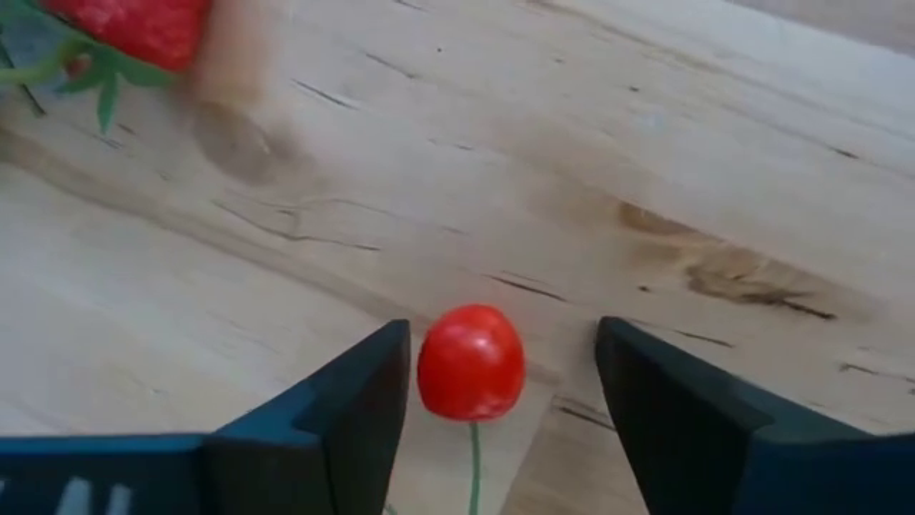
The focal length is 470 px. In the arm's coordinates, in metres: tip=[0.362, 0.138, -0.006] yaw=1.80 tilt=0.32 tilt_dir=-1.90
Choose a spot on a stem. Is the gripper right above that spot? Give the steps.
Stem: pixel (39, 72)
Going straight down, the gripper lands at: (511, 338)
Offset right in the picture ≈ -0.114 m
Offset up in the picture ≈ 0.062 m
Picture right, in the arm's axes = (cos(yaw), sin(yaw)) = (cos(1.80), sin(1.80)) = (-0.227, 0.974)
Picture up, in the arm's axes = (-sin(yaw), cos(yaw)) = (-0.974, -0.227)
Move = offset right * picture right + offset up * picture up = -0.114 * (-0.227, 0.974) + 0.062 * (-0.974, -0.227) = (-0.035, -0.125) m
Target = tip + move = (0.362, 0.138) + (-0.035, -0.125) = (0.327, 0.013) m
Distance to move = sqrt((-0.035)^2 + (-0.125)^2) = 0.130 m
Lined up (within 0.02 m)? 0.130 >= 0.02, so no
